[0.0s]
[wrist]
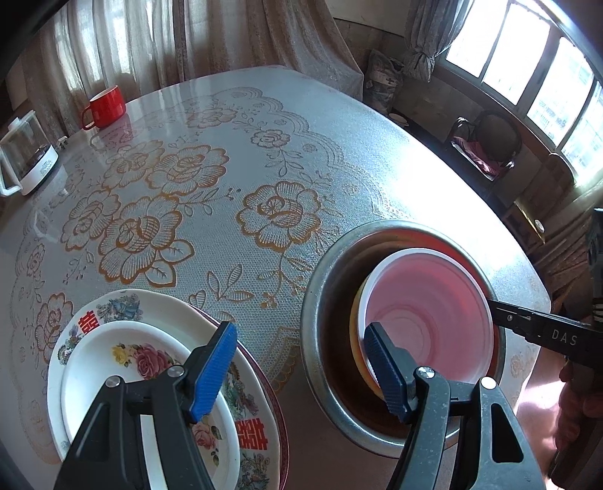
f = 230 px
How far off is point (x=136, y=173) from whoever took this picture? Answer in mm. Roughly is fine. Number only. 249
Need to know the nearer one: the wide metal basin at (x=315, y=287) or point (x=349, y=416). point (x=349, y=416)
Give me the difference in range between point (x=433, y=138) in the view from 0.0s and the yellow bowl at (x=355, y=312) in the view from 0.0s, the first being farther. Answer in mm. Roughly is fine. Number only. 1672
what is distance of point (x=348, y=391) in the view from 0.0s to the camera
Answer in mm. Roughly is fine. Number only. 118
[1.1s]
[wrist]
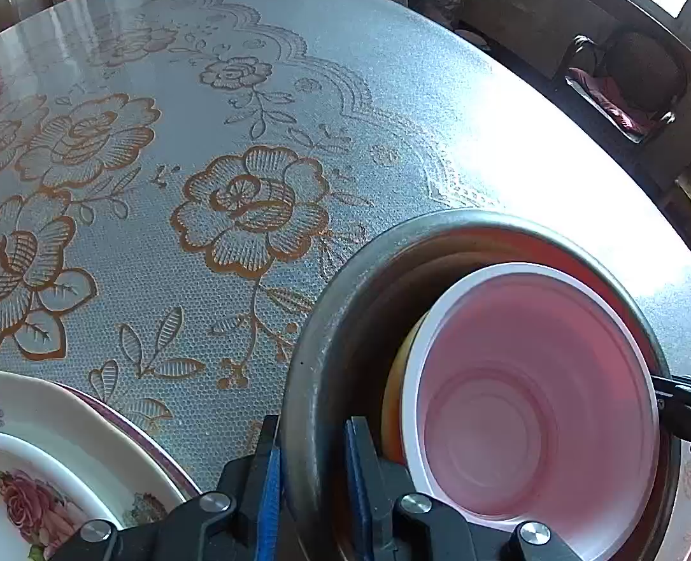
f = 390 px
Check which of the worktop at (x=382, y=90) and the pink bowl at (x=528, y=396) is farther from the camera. worktop
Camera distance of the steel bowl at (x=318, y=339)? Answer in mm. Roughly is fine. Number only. 115
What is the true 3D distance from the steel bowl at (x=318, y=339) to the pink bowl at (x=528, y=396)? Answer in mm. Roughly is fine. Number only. 105
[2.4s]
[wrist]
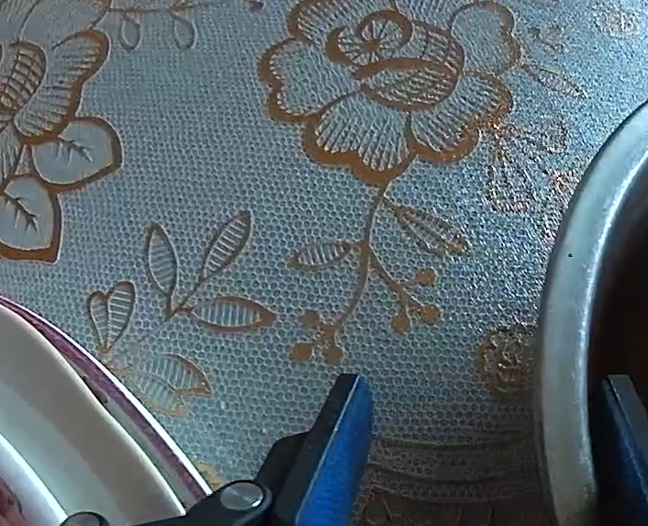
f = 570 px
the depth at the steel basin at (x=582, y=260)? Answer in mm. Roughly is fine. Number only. 93
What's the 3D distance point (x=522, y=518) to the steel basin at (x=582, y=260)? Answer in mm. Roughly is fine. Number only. 75
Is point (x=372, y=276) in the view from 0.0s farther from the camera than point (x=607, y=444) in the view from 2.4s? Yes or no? Yes
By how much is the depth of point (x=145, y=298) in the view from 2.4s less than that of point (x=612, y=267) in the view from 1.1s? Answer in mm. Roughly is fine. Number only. 81
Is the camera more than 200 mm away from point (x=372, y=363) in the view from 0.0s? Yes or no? No
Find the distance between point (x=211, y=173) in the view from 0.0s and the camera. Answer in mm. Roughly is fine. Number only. 254
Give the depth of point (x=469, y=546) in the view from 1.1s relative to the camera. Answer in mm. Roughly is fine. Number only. 60
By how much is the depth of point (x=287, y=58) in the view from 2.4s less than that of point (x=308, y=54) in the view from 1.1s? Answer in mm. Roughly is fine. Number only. 121
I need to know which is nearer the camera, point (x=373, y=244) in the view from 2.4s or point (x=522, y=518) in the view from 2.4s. point (x=522, y=518) in the view from 2.4s
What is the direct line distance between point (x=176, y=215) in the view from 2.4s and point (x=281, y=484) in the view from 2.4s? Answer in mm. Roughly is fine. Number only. 96
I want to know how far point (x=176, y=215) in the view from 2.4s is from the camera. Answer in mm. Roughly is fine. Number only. 162
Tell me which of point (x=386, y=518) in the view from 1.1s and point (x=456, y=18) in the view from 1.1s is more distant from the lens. point (x=456, y=18) in the view from 1.1s
